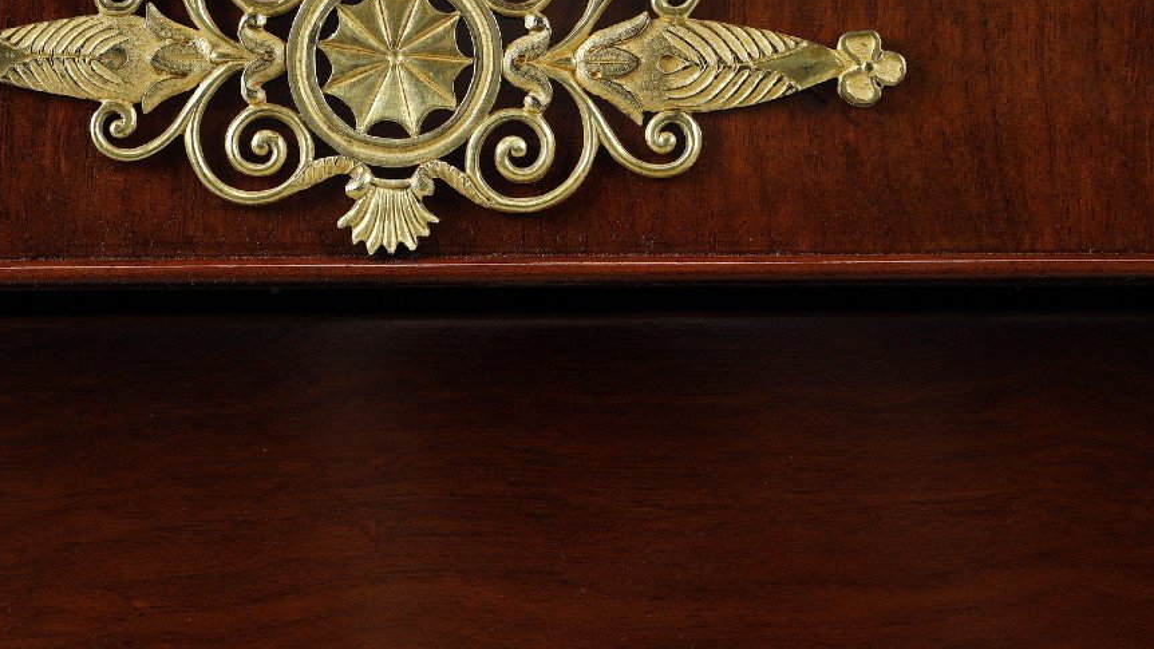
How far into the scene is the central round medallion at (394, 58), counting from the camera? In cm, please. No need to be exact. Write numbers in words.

thirty-four centimetres

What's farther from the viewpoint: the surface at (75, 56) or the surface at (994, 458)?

the surface at (994, 458)

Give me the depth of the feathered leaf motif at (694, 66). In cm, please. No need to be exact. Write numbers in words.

thirty-three centimetres

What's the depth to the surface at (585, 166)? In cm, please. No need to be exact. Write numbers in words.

thirty-three centimetres

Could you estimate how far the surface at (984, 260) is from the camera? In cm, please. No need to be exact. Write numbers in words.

thirty-three centimetres

